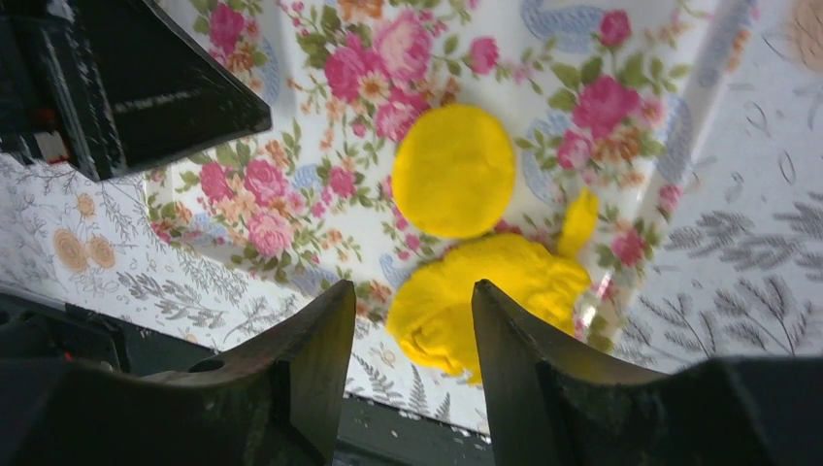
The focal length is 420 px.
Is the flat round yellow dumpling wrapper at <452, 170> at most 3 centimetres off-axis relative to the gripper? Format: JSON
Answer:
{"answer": true}
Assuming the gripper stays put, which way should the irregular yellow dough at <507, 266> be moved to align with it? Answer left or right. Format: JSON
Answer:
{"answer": "left"}
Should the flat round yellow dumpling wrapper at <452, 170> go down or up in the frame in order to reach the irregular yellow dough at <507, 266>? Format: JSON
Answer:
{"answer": "down"}
